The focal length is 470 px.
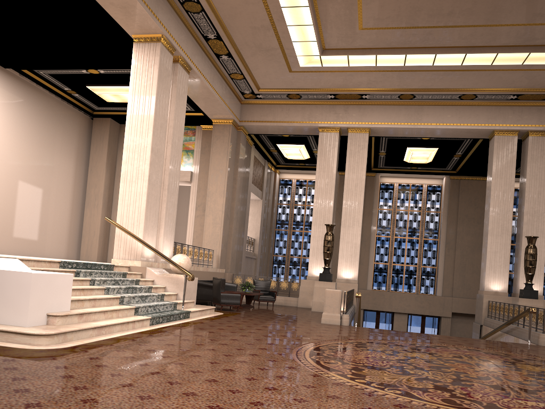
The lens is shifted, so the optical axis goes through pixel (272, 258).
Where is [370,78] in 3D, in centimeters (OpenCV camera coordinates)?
(301, -554, 1446)

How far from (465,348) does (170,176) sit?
7.91 meters

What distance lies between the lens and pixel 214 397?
3.81 m

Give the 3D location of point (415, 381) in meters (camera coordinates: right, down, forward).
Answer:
(1.57, 1.35, 5.15)

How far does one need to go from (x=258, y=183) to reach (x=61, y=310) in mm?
15484

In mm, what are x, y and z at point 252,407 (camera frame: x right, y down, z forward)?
(-154, 1146, 3615)

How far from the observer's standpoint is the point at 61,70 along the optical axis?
45.2 ft

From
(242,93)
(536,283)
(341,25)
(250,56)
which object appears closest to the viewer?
(341,25)

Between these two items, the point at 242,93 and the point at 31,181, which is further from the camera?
the point at 242,93

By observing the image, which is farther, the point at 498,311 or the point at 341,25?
the point at 498,311

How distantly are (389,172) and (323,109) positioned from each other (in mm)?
7214

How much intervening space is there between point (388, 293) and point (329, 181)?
25.8 ft

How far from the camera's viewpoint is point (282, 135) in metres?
17.8

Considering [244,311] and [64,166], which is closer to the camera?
[244,311]

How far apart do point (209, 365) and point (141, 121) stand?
300 inches

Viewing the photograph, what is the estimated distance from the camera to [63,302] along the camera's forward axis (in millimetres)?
6322

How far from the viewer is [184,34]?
11.8 meters

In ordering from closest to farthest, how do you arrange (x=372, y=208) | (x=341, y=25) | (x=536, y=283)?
(x=341, y=25) → (x=536, y=283) → (x=372, y=208)

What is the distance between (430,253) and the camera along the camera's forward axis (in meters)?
22.6

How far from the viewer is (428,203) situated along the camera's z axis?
2278cm

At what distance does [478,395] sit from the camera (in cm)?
470

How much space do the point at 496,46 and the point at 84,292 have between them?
1168 centimetres

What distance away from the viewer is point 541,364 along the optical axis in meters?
7.26
